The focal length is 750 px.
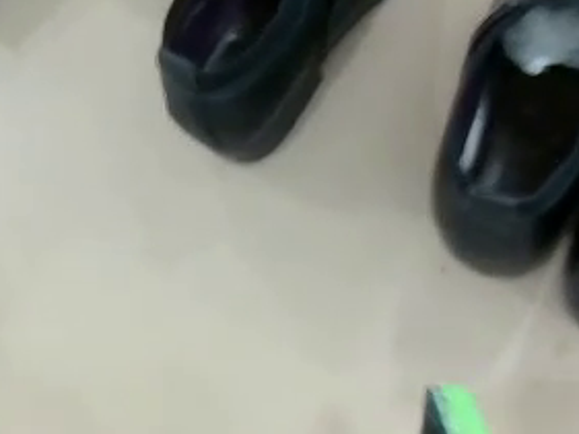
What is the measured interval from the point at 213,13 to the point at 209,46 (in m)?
0.019

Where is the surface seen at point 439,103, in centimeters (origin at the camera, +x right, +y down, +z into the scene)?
(9.0, -6.7, 43.5)

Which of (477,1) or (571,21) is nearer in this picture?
(571,21)

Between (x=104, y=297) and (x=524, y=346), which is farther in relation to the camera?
(x=104, y=297)

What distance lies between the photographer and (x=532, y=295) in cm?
39.6

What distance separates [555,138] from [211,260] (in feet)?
0.692

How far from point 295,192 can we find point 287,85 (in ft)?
0.223

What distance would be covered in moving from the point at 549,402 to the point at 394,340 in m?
0.093

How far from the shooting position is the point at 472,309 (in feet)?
1.320

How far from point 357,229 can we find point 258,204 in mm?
62

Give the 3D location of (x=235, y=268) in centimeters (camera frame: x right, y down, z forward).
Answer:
(-3.1, 3.0, 44.2)

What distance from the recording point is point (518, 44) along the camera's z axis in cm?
38.5

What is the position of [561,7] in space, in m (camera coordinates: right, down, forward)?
(0.131, -0.100, 0.332)

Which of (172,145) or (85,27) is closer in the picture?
(172,145)

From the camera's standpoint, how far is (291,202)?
0.443m

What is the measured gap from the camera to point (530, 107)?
38.9 centimetres

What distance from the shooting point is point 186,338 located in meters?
0.439

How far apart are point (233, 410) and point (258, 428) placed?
1.8 centimetres

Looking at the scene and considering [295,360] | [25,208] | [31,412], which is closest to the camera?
[295,360]

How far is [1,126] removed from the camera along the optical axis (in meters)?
0.512

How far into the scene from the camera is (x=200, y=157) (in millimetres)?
465

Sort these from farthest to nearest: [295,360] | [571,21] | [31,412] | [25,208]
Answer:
[25,208] → [31,412] → [295,360] → [571,21]

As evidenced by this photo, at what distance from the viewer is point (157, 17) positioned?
50.1cm
